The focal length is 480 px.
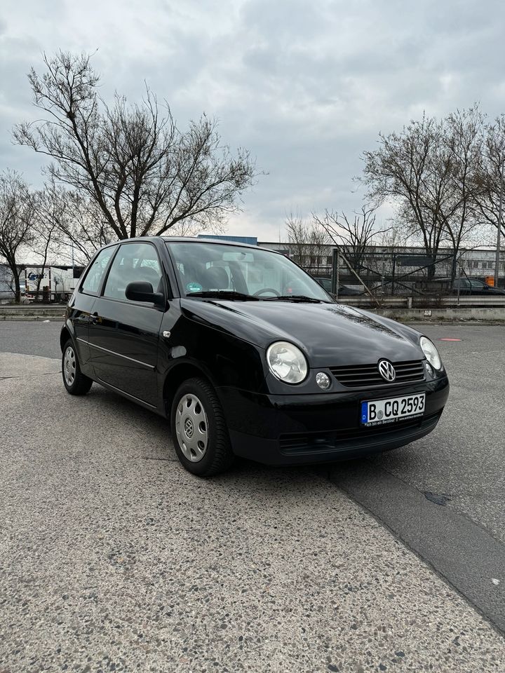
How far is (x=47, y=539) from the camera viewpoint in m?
2.28

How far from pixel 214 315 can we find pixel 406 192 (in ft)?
93.6

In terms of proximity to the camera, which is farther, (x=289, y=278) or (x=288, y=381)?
(x=289, y=278)

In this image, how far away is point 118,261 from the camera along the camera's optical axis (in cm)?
442

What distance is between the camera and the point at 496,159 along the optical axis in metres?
22.3

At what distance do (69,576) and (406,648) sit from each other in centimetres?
135

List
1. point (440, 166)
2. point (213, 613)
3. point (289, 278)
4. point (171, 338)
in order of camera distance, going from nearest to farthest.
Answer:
1. point (213, 613)
2. point (171, 338)
3. point (289, 278)
4. point (440, 166)

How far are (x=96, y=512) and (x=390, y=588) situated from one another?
1.52m

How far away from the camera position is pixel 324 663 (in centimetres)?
156

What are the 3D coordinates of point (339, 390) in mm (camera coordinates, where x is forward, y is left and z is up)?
(2584, -469, -290)

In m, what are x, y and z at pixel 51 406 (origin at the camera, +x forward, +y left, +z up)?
(4.73, 1.99, -0.69)

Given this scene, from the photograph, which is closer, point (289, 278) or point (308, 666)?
point (308, 666)

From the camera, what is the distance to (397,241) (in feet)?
99.8

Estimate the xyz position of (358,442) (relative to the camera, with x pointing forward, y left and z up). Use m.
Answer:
(2.67, -0.59, -0.59)

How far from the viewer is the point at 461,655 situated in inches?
63.2

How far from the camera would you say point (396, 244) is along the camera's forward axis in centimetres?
3039

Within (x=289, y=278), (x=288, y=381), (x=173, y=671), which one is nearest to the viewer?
(x=173, y=671)

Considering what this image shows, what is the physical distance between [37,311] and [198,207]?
9343 mm

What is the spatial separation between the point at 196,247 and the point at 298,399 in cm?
187

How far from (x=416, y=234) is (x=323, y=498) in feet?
96.7

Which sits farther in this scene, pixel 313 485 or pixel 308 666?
pixel 313 485

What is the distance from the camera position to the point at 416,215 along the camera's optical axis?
94.0 ft

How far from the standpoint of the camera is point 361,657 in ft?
5.22
